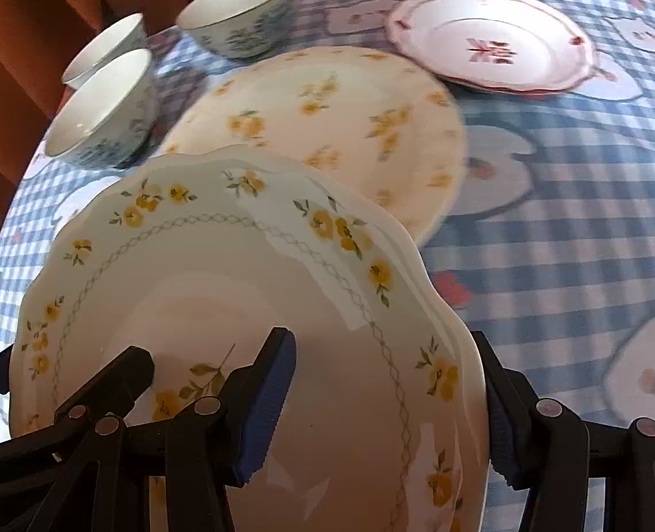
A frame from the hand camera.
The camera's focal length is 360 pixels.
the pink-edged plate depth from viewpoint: 24.0 cm.
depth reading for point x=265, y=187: 12.3 cm.
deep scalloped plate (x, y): x=205, y=291
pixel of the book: Not in view.
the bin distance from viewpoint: No bin in view.
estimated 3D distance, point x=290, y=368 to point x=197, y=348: 4.5 cm.
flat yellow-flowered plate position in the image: x=320, y=117
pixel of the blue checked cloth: x=609, y=227
